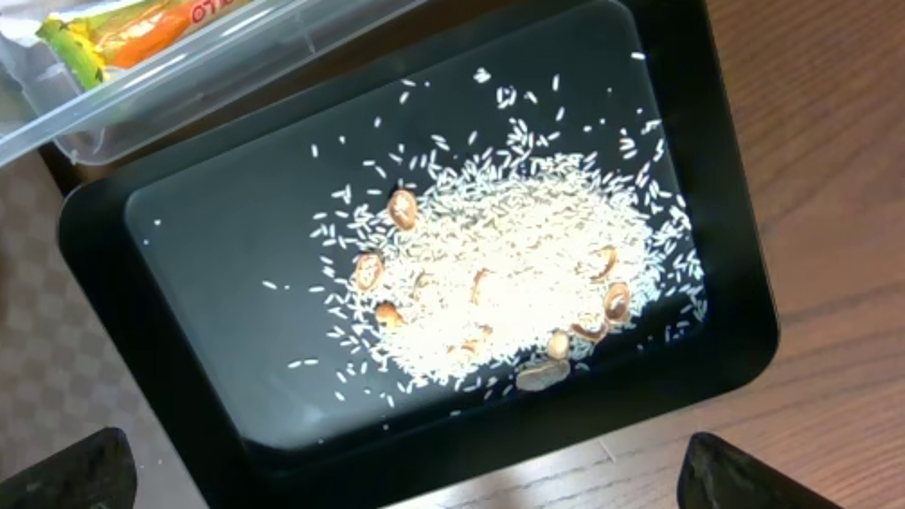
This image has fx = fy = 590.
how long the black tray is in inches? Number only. 11
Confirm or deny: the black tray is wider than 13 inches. no
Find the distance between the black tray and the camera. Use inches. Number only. 12
